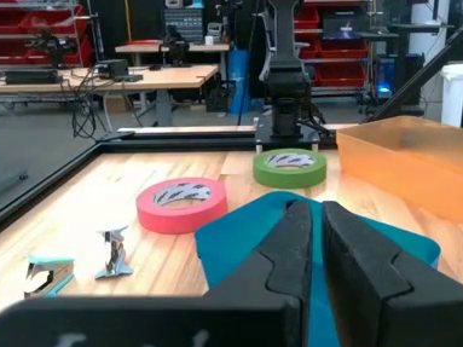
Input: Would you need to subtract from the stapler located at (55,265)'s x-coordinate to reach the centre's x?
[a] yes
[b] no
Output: [b]
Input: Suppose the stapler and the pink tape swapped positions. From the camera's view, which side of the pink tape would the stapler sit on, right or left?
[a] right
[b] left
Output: [a]
